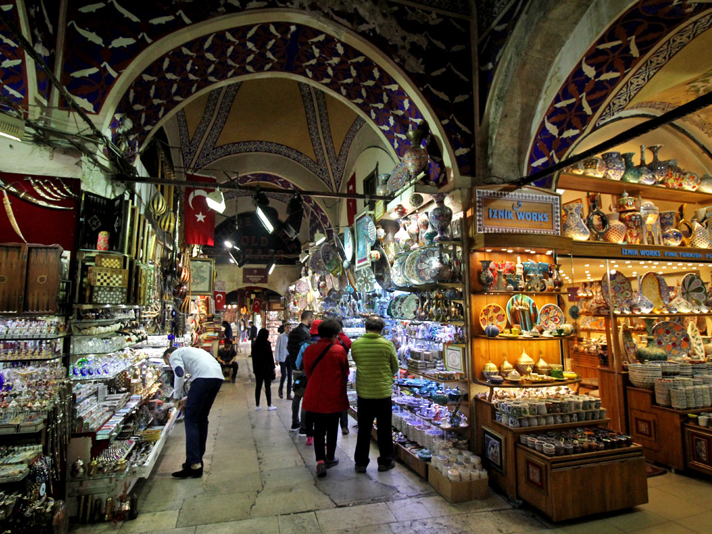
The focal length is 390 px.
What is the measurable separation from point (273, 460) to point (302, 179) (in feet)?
18.8

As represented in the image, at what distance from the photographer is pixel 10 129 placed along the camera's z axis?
256 cm

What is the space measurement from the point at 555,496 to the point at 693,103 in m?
2.66

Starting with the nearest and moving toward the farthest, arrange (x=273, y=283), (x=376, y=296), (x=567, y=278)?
(x=567, y=278)
(x=376, y=296)
(x=273, y=283)

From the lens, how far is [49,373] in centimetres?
278

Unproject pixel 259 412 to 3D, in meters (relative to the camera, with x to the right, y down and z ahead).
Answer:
(-1.53, 2.31, 6.18)

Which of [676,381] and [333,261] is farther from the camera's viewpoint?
[333,261]

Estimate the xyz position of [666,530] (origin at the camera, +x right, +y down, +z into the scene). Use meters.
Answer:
(2.19, 1.86, 2.86)

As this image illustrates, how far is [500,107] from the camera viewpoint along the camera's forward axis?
409 centimetres

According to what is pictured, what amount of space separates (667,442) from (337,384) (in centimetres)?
339

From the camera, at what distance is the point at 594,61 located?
12.2 ft

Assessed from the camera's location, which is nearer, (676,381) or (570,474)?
(570,474)

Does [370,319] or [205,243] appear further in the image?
[205,243]

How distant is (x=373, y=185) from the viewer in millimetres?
6669

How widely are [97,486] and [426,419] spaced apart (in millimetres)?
3147

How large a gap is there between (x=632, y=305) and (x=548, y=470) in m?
2.82

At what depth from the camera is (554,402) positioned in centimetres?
355

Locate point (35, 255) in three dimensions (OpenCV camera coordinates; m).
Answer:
(-2.47, -0.09, 2.92)

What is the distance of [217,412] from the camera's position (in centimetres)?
615

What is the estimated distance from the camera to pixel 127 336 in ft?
13.6

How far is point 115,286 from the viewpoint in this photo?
134 inches

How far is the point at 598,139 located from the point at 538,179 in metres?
2.43

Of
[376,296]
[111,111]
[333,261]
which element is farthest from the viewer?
[333,261]
